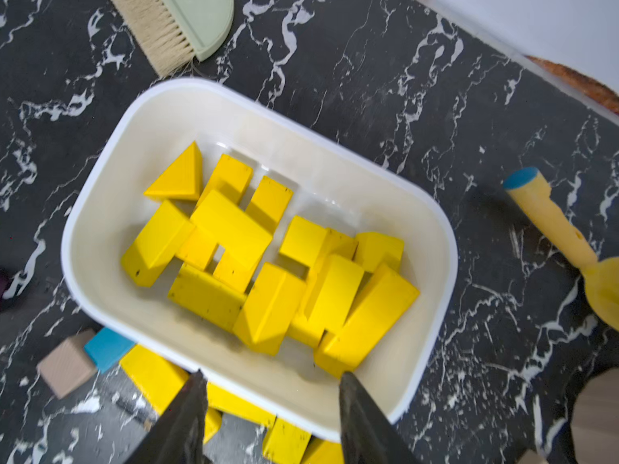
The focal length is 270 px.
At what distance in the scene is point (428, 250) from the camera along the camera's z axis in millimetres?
215

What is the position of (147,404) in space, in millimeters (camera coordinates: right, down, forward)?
(-134, 133, 207)

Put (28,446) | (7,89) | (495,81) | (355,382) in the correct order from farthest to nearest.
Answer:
(495,81), (7,89), (28,446), (355,382)

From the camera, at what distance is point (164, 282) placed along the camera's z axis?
0.212m

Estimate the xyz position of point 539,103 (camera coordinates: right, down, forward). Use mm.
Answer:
(225, -120, 304)

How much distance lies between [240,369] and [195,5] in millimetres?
294

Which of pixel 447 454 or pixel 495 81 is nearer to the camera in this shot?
pixel 447 454

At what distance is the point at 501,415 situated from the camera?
0.864 ft

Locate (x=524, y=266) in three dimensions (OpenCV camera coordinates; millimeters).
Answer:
(197, 30, 282)

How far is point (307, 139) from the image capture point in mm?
189

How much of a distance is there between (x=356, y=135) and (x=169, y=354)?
229 millimetres

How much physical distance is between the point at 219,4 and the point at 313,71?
4.11 inches

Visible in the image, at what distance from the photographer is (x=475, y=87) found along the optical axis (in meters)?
0.293

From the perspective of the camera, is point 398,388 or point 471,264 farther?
point 471,264

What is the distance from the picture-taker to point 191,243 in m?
0.212

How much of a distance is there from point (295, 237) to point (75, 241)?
148mm

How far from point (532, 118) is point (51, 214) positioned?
459mm

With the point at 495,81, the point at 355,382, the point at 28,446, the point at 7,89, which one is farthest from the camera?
the point at 495,81

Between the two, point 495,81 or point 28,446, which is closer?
point 28,446

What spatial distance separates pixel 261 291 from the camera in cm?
20.9

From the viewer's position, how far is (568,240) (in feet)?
0.882

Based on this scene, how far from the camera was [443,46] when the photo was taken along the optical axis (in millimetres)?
291

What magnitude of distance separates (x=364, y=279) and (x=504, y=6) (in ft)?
0.982
